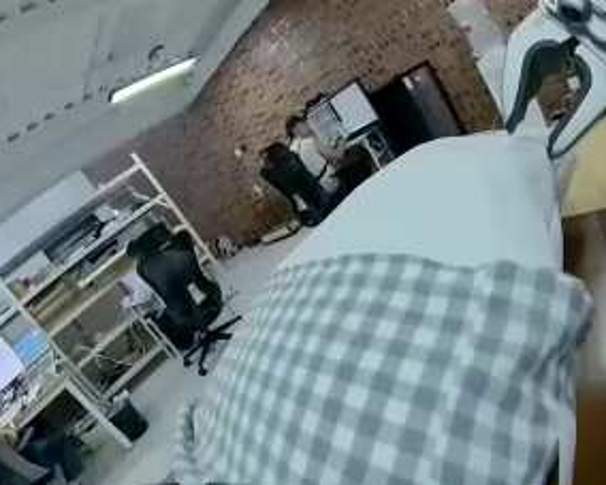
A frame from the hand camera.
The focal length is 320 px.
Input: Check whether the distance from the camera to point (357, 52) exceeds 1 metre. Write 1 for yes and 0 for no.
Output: 1
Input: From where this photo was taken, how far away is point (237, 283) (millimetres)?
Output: 3571 millimetres
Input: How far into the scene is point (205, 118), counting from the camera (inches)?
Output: 164.3 inches
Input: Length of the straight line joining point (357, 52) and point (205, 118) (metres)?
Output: 2.045 metres
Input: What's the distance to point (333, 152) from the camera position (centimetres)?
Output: 302.4 centimetres
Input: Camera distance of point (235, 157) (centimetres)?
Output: 424.7 centimetres
